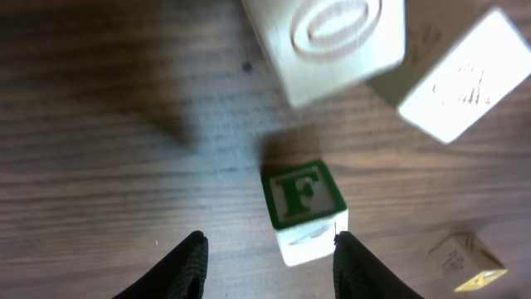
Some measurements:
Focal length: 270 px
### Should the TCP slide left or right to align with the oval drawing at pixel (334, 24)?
right

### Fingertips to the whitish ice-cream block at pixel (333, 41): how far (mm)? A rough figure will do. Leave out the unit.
70

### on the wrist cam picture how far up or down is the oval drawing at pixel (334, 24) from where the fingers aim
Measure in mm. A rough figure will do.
71 up

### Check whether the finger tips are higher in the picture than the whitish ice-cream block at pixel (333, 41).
no

